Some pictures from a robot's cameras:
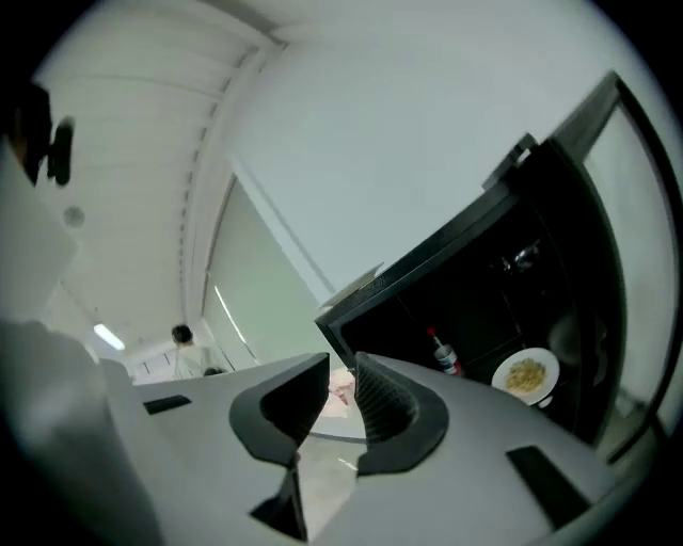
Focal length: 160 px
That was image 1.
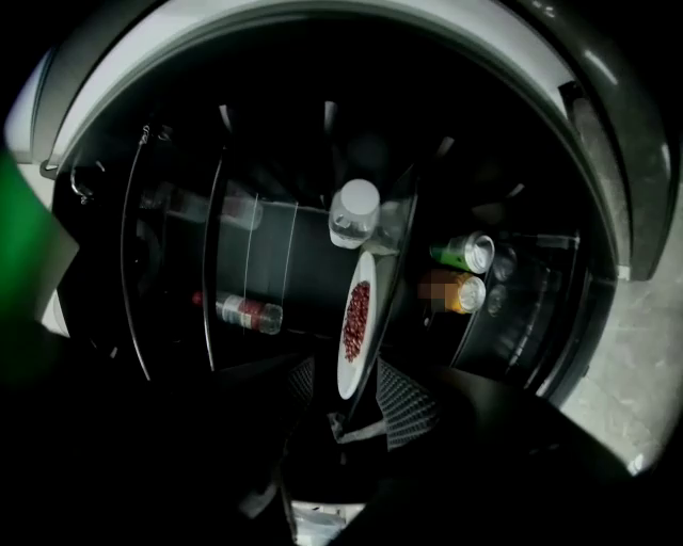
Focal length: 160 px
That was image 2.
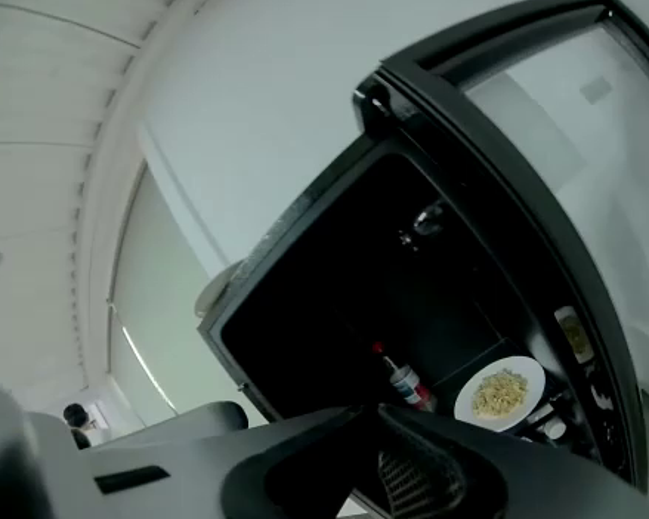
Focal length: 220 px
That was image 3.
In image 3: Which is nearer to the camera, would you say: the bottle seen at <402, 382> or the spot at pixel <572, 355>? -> The spot at pixel <572, 355>.
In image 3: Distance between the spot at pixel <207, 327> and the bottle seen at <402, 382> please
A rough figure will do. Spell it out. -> Sixteen inches.
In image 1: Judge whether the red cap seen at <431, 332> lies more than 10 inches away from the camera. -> Yep.
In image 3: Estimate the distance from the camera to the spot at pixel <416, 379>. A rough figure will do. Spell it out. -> Seventeen inches.
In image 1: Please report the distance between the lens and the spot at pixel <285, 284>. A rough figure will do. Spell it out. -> Forty-one inches.
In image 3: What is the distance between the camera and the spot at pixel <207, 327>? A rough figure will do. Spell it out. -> Twelve inches.
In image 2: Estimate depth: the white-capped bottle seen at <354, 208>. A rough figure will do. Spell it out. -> Six inches.
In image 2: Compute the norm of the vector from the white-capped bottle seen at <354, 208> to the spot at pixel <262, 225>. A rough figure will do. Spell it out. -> Ten inches.
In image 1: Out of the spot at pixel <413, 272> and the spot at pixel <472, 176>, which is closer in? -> The spot at pixel <413, 272>.
